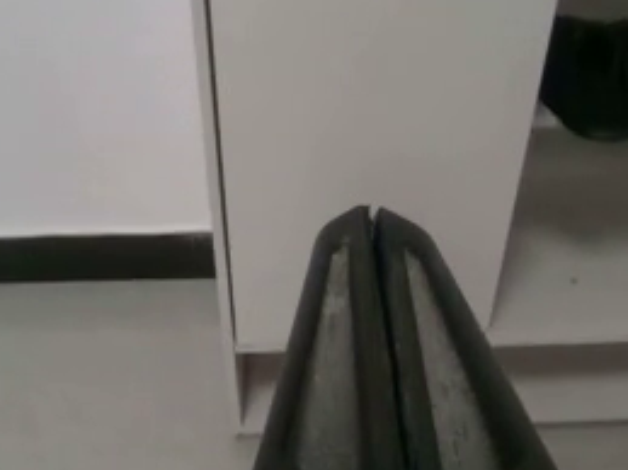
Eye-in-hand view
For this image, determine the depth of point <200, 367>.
The range from the camera to point <200, 367> is 99.2 centimetres.
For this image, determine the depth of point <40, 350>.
The range from the camera to point <40, 350> is 100.9 centimetres.
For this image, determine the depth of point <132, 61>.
The range from the camera to point <132, 61> is 92.1 centimetres.
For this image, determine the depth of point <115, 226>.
The range from the camera to point <115, 226> is 106.0 centimetres.
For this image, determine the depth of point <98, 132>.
The range from the camera to point <98, 132> is 97.2 centimetres.
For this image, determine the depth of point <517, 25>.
The range from the camera to point <517, 25> is 60.5 centimetres.
